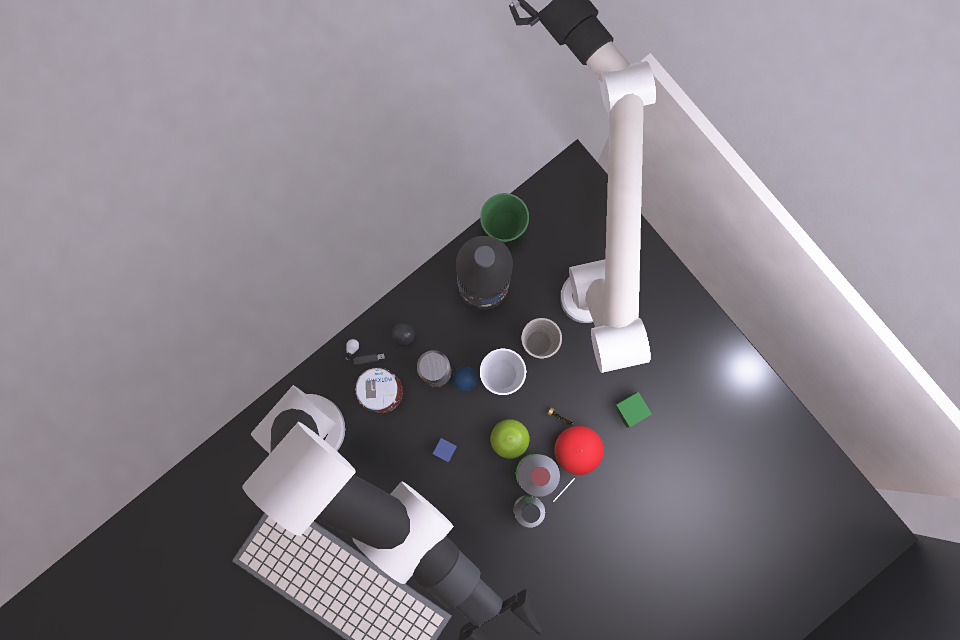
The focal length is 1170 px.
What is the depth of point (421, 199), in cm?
278.1
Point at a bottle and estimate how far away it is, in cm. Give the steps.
Pixel: (483, 272)
Edge pixels: (456, 273), (511, 273)
Size in the image = 511 − 456 = 55 px
Real size ≈ 8.4 cm
Distance from the camera = focal length × real size ÷ size in the image = 1170 × 8.4 ÷ 55 = 178.7 cm
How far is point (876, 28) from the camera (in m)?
2.829
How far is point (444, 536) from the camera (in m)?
1.524
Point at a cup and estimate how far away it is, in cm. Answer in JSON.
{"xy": [504, 217], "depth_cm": 202.9}
